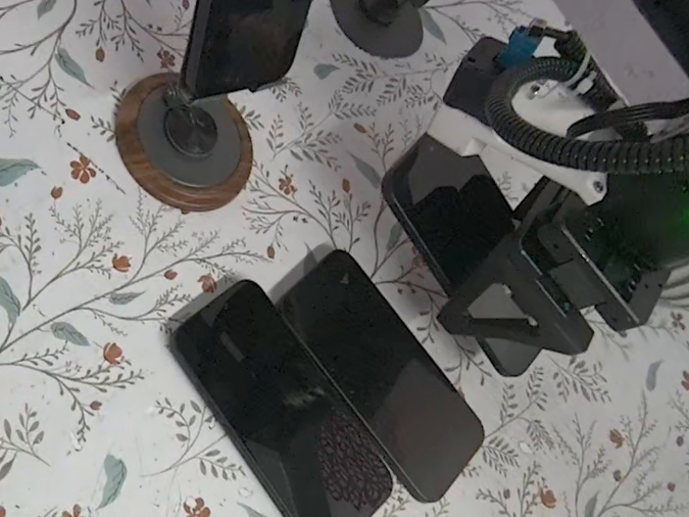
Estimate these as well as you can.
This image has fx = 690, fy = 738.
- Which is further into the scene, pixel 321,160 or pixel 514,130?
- pixel 321,160
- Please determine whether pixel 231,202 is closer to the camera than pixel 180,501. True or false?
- false
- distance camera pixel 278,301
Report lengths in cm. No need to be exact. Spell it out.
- forty-four centimetres
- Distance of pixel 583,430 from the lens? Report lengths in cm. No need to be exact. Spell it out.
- fifty-five centimetres
